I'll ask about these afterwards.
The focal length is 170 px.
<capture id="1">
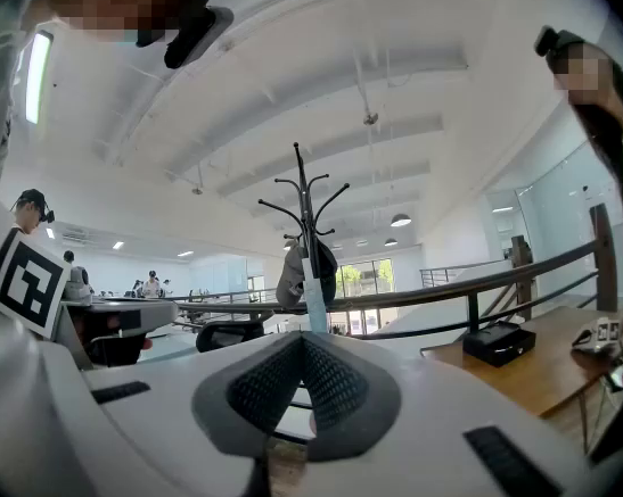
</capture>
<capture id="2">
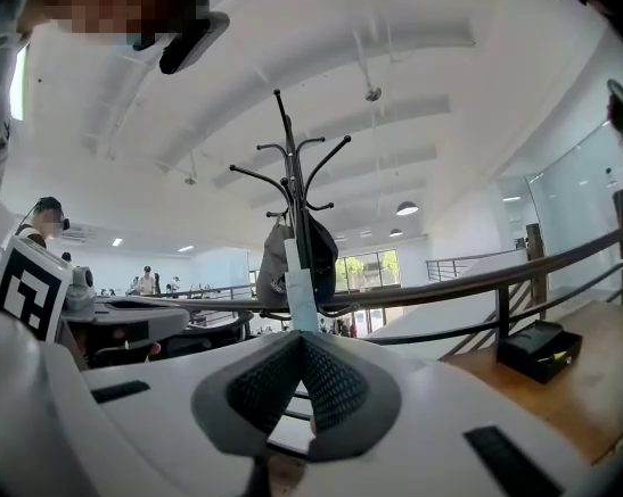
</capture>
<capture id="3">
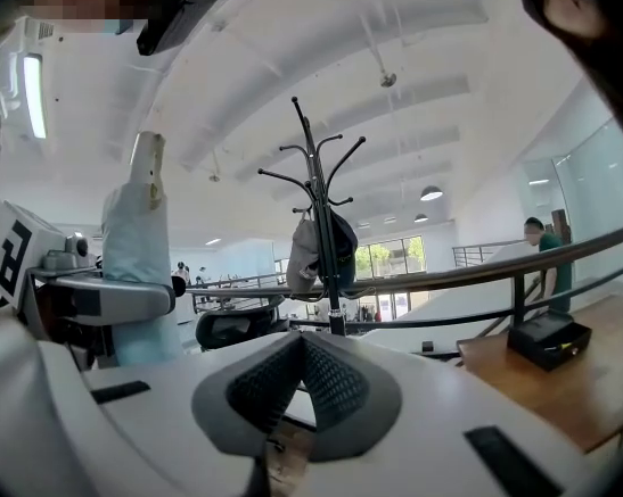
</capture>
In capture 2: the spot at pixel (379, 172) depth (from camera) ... 422 centimeters.
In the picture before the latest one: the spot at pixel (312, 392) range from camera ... 8 centimeters.
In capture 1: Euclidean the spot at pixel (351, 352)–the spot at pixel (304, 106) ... 324 centimeters.
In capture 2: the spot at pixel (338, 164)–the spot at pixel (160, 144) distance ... 385 centimeters.
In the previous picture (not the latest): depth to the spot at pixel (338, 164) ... 396 centimeters.
